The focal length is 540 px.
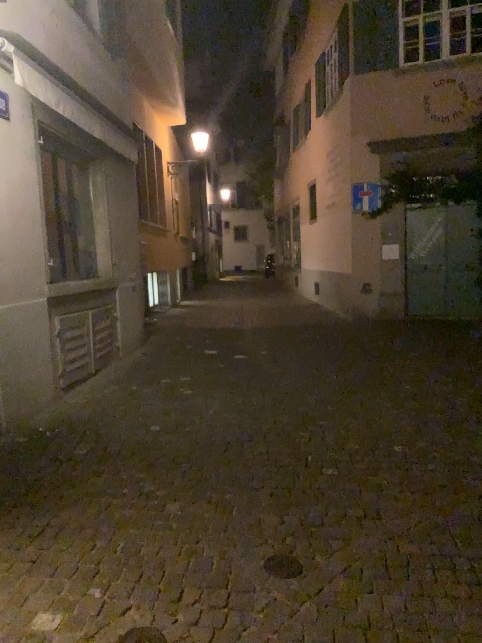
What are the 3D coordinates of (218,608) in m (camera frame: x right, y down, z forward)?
(-0.09, 1.22, 2.23)

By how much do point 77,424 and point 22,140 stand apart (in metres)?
2.47

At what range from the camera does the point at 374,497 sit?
322cm

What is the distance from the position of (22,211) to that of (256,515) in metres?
3.22

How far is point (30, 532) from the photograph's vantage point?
276 cm

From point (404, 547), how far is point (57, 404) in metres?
3.40

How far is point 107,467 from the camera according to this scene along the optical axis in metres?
3.59

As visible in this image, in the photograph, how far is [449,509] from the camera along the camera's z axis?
3078 mm

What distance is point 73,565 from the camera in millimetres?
2482

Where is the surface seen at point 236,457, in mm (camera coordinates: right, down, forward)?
(-28, 1007, 3795)

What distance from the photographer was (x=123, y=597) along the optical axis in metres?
2.27

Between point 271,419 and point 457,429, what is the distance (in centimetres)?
150

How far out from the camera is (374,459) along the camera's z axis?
377 cm

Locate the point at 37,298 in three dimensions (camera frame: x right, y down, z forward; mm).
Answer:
(-1763, -135, 4684)

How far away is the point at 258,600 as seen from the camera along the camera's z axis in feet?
7.50

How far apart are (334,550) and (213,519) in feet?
2.18

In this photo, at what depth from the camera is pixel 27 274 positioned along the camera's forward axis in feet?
15.2
